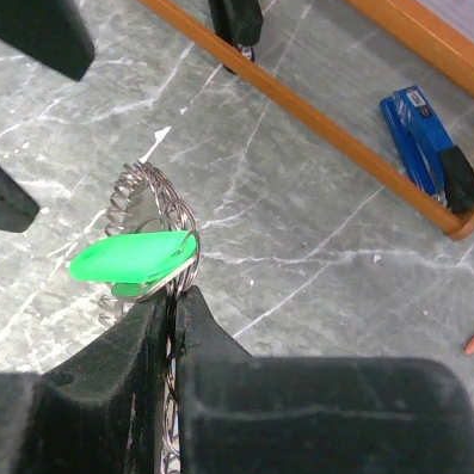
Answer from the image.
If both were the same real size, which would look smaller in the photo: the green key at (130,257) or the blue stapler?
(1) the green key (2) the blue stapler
2
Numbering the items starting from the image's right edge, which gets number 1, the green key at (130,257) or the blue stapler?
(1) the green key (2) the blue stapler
2
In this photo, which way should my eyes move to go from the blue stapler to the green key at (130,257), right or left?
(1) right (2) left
2
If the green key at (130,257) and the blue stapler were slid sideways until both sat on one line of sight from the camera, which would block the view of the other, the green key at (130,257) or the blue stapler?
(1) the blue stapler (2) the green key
2
